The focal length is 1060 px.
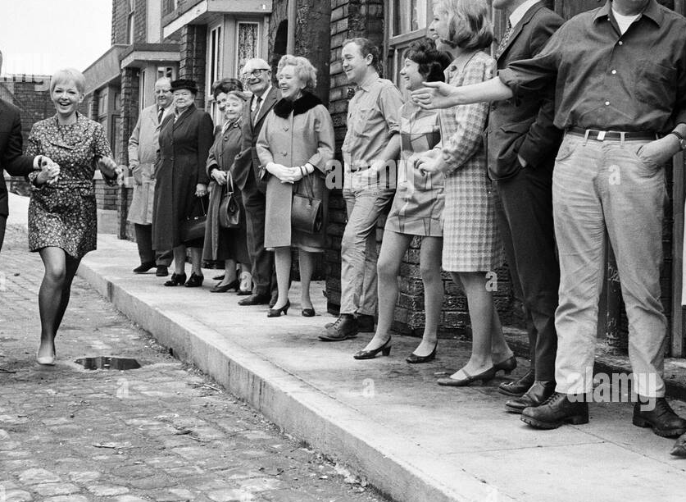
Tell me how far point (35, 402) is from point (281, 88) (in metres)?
3.26

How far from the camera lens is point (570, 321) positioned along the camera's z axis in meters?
4.47

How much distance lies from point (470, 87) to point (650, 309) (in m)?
1.25

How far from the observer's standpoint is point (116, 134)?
22712mm

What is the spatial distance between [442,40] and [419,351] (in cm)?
187

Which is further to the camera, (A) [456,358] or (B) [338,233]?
(B) [338,233]

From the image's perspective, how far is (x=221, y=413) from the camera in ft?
19.1

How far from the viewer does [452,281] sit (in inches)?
287

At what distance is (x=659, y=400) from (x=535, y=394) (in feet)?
1.94

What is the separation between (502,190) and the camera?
195 inches

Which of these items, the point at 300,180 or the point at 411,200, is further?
the point at 300,180

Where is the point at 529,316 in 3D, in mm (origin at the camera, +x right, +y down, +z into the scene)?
(888, 311, 5036)

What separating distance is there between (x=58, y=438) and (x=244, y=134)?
4.38 metres

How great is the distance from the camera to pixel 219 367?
6.57 m

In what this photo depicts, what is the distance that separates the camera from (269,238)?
320 inches

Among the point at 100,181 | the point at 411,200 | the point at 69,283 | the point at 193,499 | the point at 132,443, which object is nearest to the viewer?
the point at 193,499

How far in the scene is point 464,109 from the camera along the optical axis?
536 centimetres

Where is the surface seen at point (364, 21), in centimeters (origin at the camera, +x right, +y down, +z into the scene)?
(17, -180, 827)

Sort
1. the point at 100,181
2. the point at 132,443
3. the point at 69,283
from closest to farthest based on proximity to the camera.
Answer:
the point at 132,443 → the point at 69,283 → the point at 100,181

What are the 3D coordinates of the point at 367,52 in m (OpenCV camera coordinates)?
(0.16, -1.32, 6.96)

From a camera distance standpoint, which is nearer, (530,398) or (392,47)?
(530,398)

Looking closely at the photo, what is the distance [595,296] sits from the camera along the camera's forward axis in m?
4.45

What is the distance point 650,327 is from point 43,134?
14.6 feet
